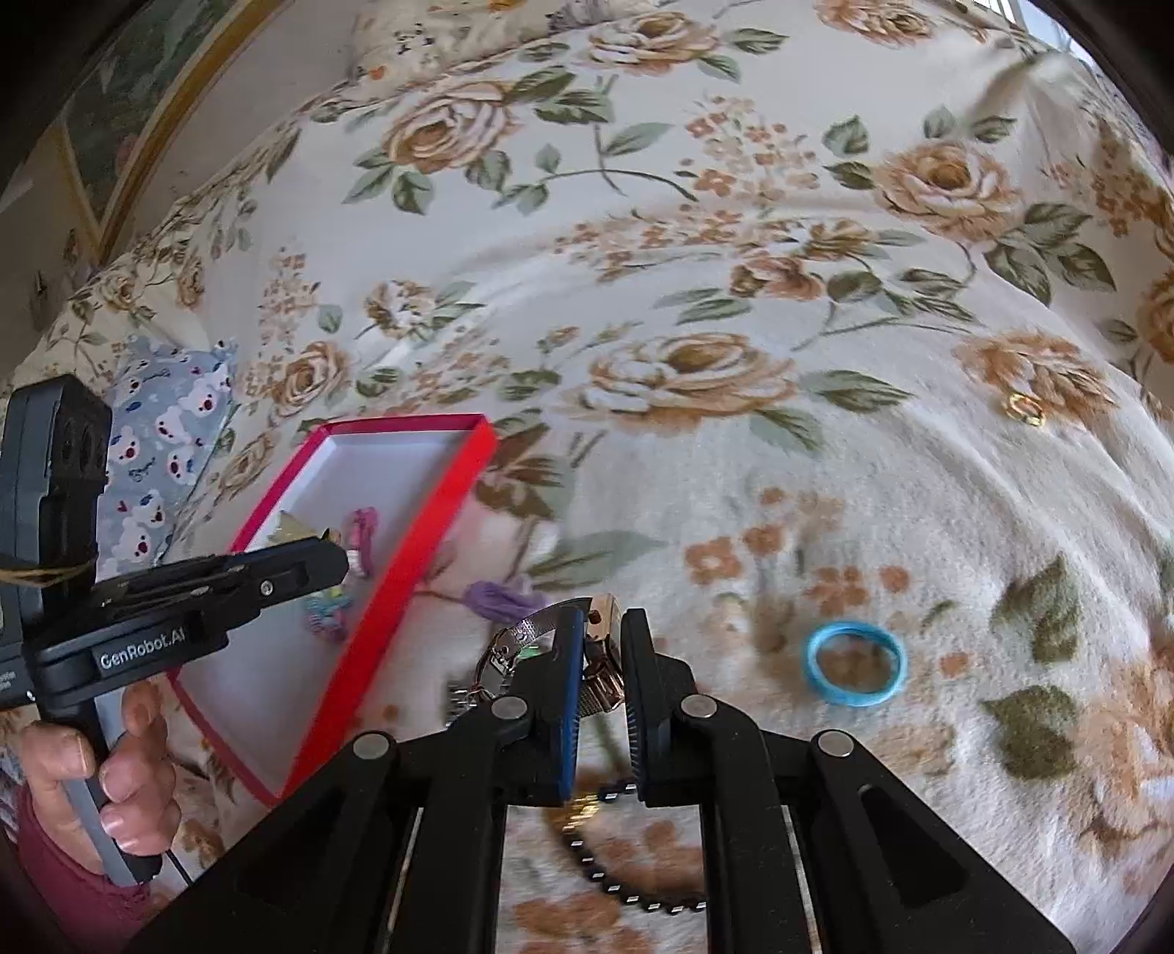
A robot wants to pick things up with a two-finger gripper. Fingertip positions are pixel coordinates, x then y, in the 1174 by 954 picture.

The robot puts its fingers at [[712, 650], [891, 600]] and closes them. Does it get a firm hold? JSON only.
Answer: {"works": false, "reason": "slips"}

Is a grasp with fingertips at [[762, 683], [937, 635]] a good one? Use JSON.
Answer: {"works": true}

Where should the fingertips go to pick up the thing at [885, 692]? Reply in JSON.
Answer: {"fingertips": [[751, 681], [948, 652]]}

